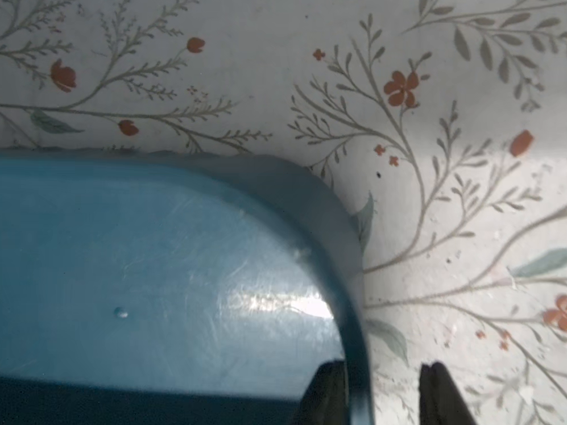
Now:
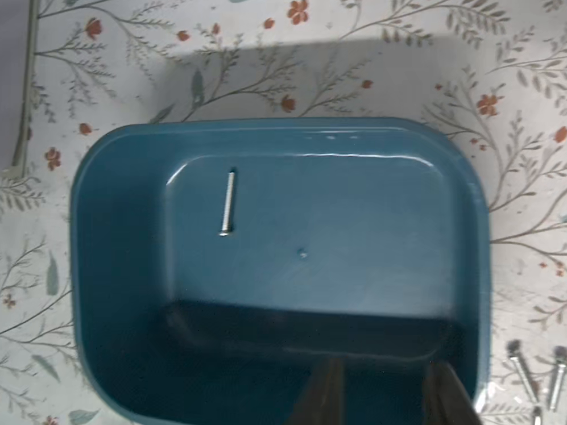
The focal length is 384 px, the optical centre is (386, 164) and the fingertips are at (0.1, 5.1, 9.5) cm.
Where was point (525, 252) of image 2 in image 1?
[456, 317]
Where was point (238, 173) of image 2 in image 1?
out of view
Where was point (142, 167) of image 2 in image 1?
out of view
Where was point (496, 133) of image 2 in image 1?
[416, 138]
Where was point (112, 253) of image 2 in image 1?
out of view
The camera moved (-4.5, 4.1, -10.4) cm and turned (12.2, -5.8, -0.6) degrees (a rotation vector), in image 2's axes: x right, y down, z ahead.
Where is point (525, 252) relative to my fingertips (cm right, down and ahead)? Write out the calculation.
Same point in image 1: (456, 317)
Lens distortion: small
With the camera's turn undone = (456, 317) rotated by (-12.2, 5.8, 0.6) degrees = (506, 429)
Disparity in y = 429 - 252 = 177 px
Pixels from centre = 429 - 164 = 265 px
Depth = (focal length × move down - pixels from centre × move ahead) / disparity = (384 × 4.1 - 265 × (-10.4)) / 177 = (1574.4 - (-2756)) / 177 = 4330.4 / 177 = 24.5 cm
Right of the camera ≈ 8.9 cm
Down from the camera ≈ 5.3 cm
Offset = (right, down, depth) - fingertips = (8.9, 5.3, 24.5) - (0.1, 5.1, 9.5) = (8.8, 0.2, 15.0) cm
Would the fingertips close on that exact spot? no
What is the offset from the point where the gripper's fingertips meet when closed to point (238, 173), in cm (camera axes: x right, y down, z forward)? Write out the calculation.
Same point in image 1: out of view, so can't triangulate
Depth by eye ≈ 28.5 cm
Right of the camera = (x - centre x) × depth / focal length = (238 - 386) × 28.5 / 384 = -11.0 cm
Down from the camera = (y - centre y) × depth / focal length = (173 - 164) × 28.5 / 384 = 0.7 cm
Offset = (right, down, depth) - fingertips = (-11.0, 0.7, 28.5) - (0.1, 5.1, 9.5) = (-11.1, -4.4, 19.0) cm
Would the fingertips close on that exact spot? no
